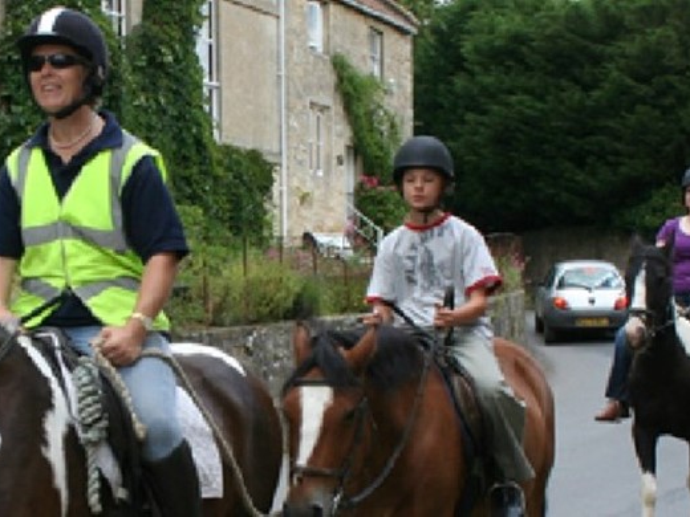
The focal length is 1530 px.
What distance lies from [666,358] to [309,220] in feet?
84.2

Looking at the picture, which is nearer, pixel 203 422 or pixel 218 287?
pixel 203 422

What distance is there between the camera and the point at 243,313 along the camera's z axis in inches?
688

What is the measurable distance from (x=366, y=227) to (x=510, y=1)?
25.2 m

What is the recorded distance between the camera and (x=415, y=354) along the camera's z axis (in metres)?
7.00

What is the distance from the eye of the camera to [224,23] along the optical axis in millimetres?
32516

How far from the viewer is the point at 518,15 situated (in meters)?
60.2

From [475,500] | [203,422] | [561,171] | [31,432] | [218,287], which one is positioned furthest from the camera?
[561,171]

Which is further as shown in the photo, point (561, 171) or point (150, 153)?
point (561, 171)

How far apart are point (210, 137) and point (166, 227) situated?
2408cm

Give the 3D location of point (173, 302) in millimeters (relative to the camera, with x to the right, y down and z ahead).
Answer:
(-1906, 493, 16948)

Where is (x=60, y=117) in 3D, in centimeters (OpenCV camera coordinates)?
(-102, -51, 546)

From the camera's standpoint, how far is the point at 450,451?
23.0 feet

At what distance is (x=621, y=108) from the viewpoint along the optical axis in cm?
5519

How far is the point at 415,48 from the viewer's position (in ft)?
209

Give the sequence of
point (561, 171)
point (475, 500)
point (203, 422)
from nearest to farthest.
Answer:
point (203, 422)
point (475, 500)
point (561, 171)

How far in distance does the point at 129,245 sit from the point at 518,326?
2486 cm

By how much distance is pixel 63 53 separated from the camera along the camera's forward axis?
5375mm

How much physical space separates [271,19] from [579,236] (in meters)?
26.4

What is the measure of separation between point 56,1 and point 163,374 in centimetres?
2056

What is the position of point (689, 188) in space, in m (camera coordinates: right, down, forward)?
(2.67, -0.54, 11.94)

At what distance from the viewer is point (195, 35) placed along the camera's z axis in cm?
2927

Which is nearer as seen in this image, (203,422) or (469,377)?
(203,422)
